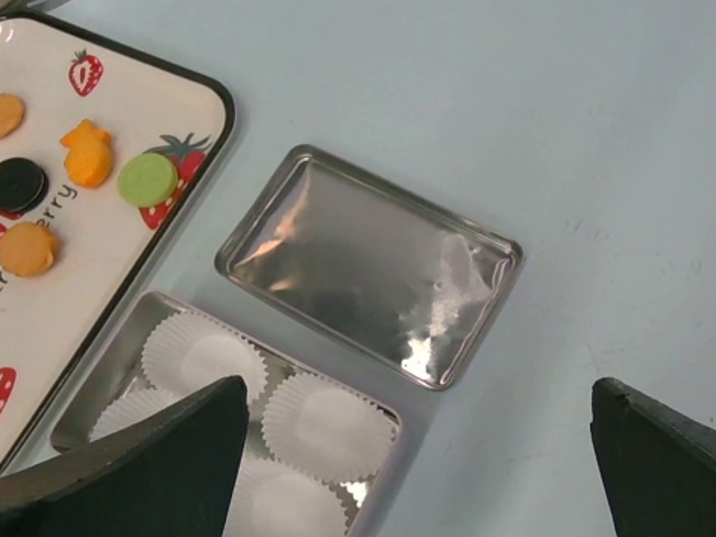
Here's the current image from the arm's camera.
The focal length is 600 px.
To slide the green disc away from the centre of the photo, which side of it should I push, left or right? right
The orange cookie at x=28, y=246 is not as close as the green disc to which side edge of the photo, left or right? right
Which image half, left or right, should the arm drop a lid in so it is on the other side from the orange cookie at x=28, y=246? right
